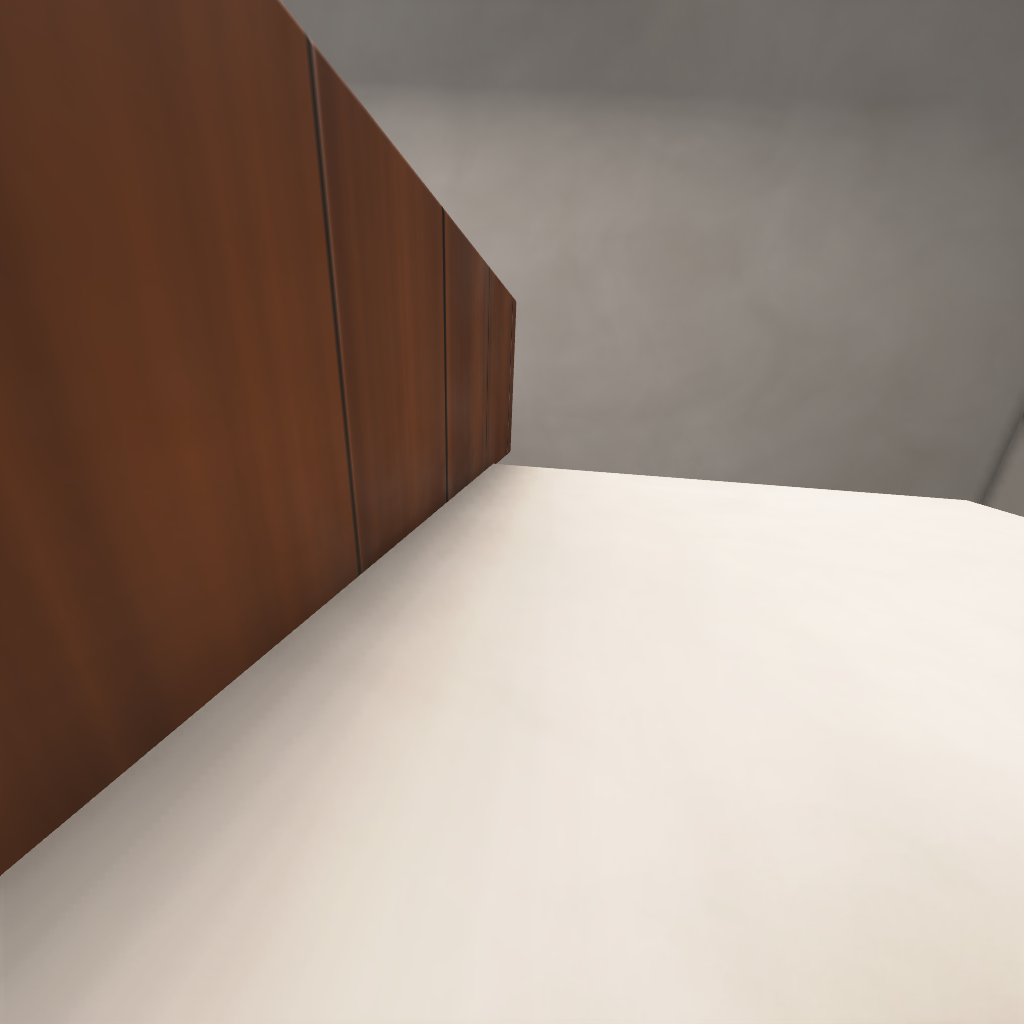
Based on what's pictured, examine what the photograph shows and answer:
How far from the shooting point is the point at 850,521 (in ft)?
0.622

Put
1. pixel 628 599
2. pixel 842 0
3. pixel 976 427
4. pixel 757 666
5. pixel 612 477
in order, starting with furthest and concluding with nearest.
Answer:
pixel 976 427
pixel 842 0
pixel 612 477
pixel 628 599
pixel 757 666

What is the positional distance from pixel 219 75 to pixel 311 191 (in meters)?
0.022

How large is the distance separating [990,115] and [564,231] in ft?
3.923

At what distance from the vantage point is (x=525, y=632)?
94mm

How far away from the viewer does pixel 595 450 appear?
5.050ft

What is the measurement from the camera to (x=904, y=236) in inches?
46.27

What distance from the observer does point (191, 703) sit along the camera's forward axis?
2.63 inches

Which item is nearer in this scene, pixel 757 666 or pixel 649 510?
pixel 757 666

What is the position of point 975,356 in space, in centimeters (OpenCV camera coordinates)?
(150.5, -50.5, 123.4)

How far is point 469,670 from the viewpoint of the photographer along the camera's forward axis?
81 millimetres

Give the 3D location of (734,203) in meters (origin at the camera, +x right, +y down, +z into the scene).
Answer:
(0.717, -0.994, 1.224)

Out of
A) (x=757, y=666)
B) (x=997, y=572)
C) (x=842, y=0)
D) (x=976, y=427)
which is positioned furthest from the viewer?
(x=976, y=427)

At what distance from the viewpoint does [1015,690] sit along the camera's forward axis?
8.2 cm

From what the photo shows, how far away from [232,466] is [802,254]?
1739 mm

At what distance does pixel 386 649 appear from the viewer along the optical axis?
0.281 feet

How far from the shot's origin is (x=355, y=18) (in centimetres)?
125.1

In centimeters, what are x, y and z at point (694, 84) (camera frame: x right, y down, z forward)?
(55.5, -129.9, 115.4)

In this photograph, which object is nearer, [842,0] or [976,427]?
[842,0]

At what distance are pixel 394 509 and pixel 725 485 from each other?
0.219 m

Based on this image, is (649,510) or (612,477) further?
(612,477)

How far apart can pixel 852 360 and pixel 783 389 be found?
21.6 centimetres

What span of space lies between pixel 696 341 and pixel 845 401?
558mm
